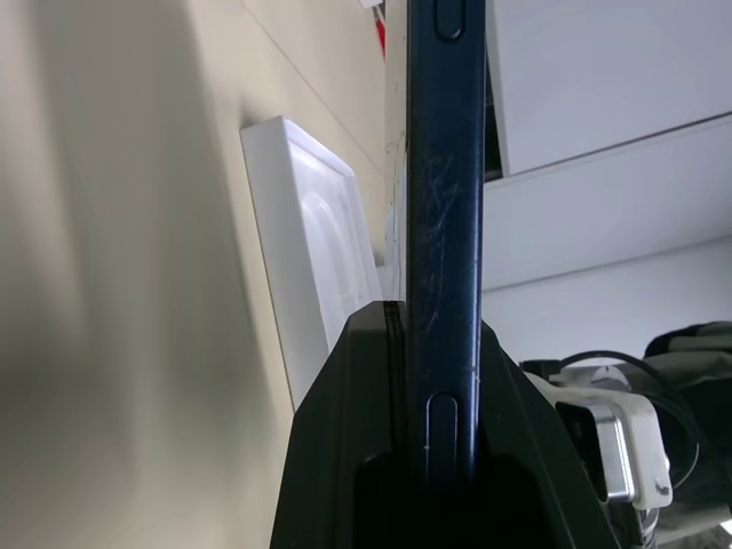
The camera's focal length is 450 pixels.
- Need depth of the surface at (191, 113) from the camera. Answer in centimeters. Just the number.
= 17.3
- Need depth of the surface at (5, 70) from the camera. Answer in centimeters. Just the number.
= 10.4
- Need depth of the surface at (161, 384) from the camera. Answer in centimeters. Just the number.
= 12.5
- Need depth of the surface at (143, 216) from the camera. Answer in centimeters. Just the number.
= 13.5
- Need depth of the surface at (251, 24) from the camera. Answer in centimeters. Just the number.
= 24.4
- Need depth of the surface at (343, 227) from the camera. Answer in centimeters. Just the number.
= 28.1
